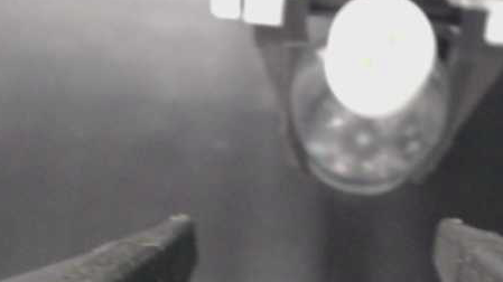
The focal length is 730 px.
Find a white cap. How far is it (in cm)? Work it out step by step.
Position in the image: (379, 53)
Opposite edges: (327, 37), (431, 72)
Size in the image = sqrt((431 - 327)^2 + (72 - 37)^2) = 110 px
Real size: about 3.5 cm
Depth = focal length * real size / size in the image = 730 * 3.5 / 110 = 23.2 cm
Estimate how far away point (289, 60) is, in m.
0.337
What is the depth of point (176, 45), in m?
0.431
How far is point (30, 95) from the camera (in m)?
0.436
